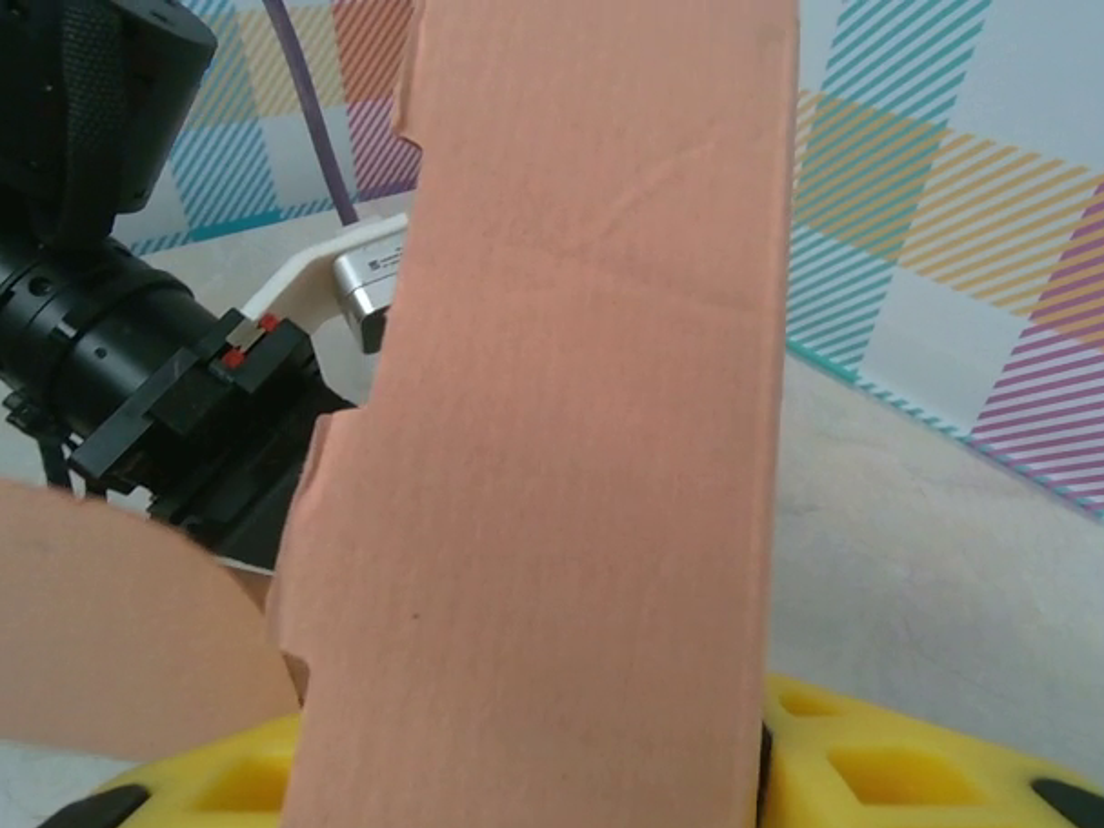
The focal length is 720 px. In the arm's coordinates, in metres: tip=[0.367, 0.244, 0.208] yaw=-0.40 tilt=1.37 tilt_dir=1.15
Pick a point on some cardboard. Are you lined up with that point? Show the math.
Cardboard: at (519, 599)
Where the gripper would land if lowered vertically: (585, 708)
Offset right in the image ≈ -0.008 m
Offset up in the image ≈ -0.013 m, ignoring height (the point only appears above the landing spot because of the viewpoint)
Image right, in the arm's axes = (cos(yaw), sin(yaw)) = (cos(-0.40), sin(-0.40)) = (0.921, -0.389)
Image up, in the arm's axes = (-sin(yaw), cos(yaw)) = (0.389, 0.921)
Move = offset right · image right + offset up · image up = -0.008 · (0.921, -0.389) + (-0.013) · (0.389, 0.921) = (-0.012, -0.009) m
New position = tip + move = (0.367, 0.244) + (-0.012, -0.009) = (0.355, 0.235) m
Distance to move = √((-0.012)² + (-0.009)²) = 0.015 m
Lined up (within 0.02 m)? 0.015 < 0.02, so yes
